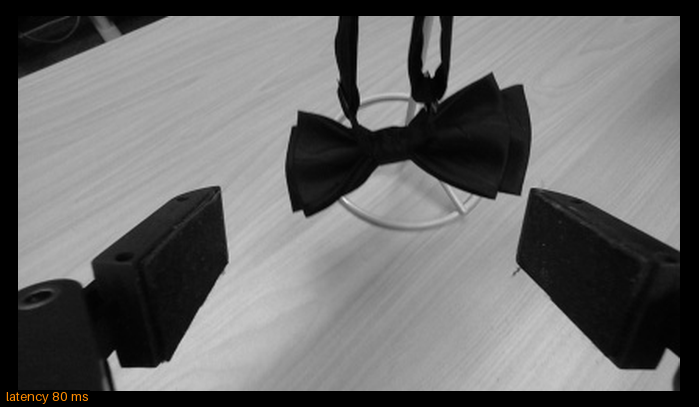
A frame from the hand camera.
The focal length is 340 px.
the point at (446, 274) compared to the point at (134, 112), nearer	point at (446, 274)
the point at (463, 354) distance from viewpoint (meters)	0.206
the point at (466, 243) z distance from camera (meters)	0.244
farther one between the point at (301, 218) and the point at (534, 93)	point at (534, 93)
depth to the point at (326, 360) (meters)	0.204
